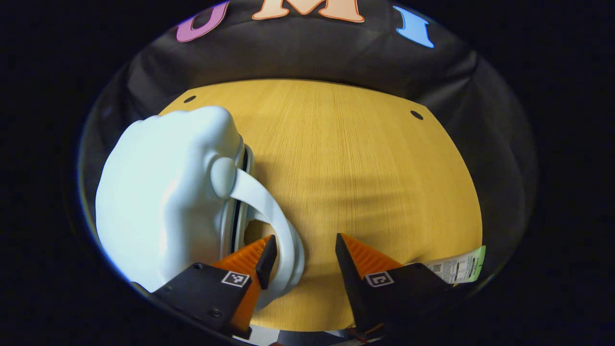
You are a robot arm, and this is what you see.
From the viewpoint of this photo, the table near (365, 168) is 0.272 m away.
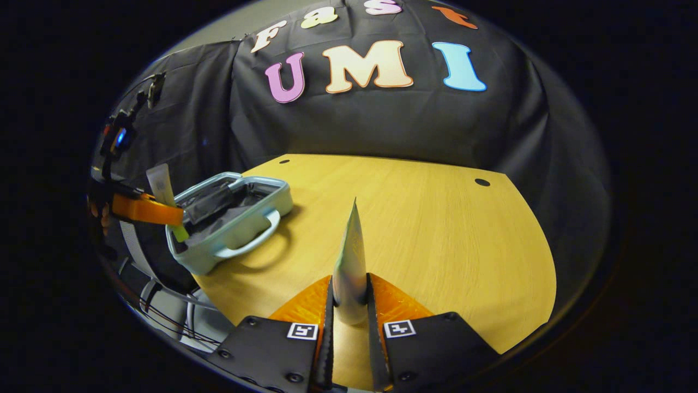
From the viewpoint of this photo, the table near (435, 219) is 0.351 m away.
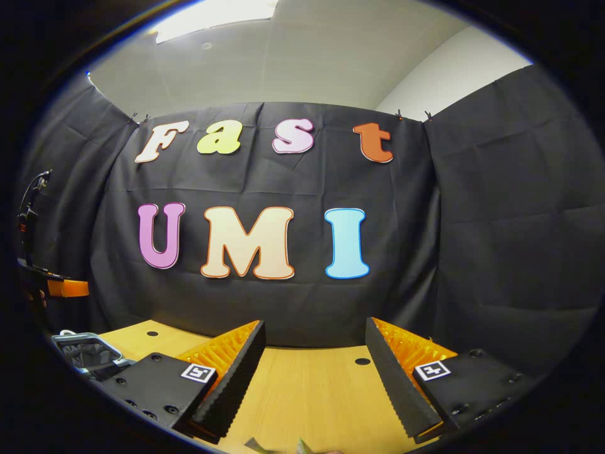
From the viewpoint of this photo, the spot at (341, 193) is 0.833 m away.
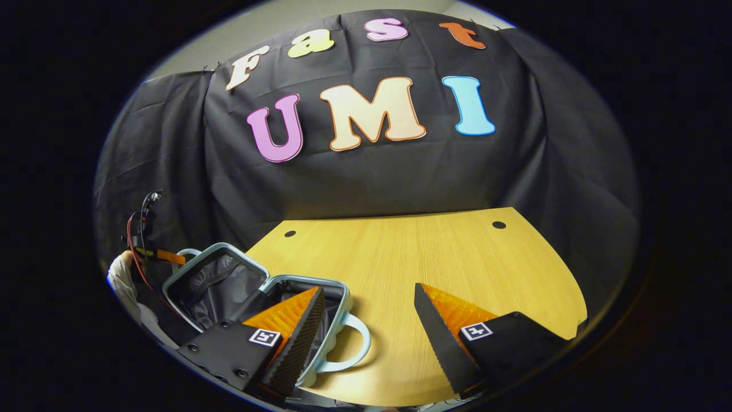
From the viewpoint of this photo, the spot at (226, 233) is 0.856 m away.
